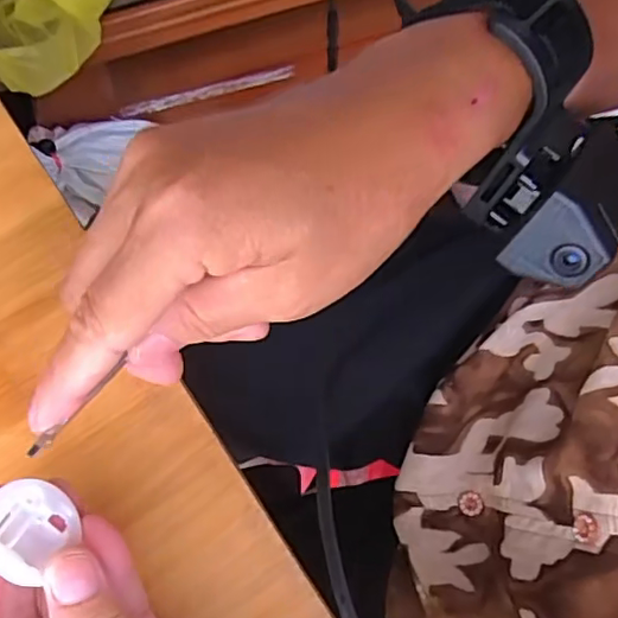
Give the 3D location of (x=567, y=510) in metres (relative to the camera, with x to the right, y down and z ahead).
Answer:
(0.107, 0.086, 0.284)

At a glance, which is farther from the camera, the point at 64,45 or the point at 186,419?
the point at 64,45

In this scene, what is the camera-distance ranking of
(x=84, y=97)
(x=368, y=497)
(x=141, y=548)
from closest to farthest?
1. (x=141, y=548)
2. (x=368, y=497)
3. (x=84, y=97)

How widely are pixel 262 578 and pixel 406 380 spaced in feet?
0.487

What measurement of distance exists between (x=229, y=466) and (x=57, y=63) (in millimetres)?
432

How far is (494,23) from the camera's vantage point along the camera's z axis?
216mm

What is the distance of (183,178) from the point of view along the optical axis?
0.573ft

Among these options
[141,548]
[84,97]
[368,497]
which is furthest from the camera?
[84,97]

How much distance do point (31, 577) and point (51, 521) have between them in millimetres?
19

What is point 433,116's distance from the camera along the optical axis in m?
0.202

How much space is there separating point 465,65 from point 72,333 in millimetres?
138

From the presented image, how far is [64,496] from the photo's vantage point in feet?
0.683

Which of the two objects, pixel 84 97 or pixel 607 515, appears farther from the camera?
pixel 84 97

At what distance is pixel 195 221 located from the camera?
0.174m

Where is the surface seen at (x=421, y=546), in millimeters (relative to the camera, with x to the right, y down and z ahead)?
(57, 123, 339)

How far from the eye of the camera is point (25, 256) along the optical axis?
0.948 ft

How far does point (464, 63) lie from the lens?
21.2 cm

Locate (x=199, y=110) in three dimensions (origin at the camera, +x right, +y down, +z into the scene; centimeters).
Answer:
(-12.6, -21.7, 76.9)

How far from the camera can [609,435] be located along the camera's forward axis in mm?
270

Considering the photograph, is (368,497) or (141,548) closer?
(141,548)

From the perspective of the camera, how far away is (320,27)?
74.9 centimetres

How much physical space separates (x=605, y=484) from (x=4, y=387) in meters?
0.243

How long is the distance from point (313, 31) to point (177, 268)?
2.086 ft
